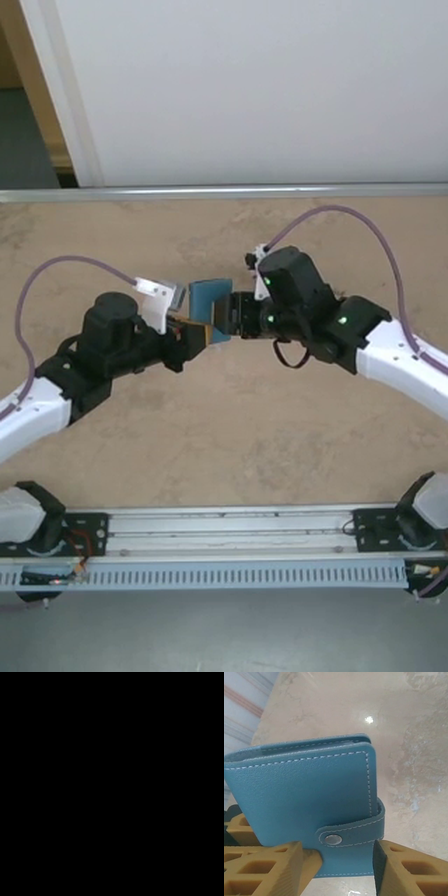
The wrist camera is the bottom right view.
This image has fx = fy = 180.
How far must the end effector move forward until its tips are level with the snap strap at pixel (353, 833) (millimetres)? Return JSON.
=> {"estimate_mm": 14}
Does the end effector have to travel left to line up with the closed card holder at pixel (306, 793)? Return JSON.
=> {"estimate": true}
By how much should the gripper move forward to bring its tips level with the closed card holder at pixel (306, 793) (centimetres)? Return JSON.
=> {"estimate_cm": 1.0}
